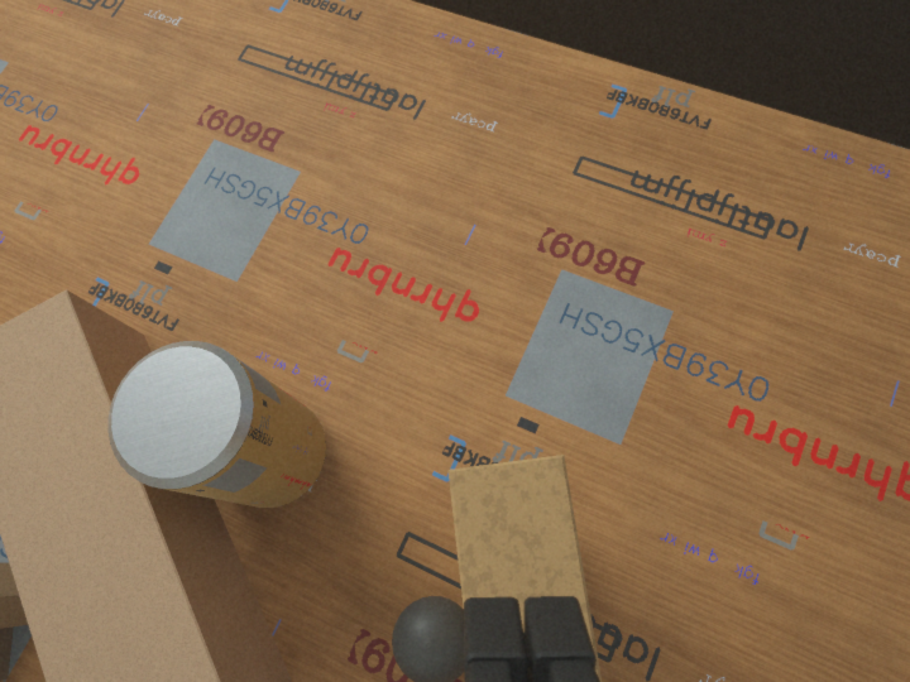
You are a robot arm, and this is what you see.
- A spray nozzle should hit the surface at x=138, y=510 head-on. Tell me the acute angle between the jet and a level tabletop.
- around 90°
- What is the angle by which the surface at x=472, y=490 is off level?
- around 0°
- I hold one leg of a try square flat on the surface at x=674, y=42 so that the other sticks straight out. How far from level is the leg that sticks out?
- around 0°
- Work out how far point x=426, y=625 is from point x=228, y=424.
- around 140 mm
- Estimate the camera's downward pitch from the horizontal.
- around 71°
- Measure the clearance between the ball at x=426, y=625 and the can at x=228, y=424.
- around 88 mm
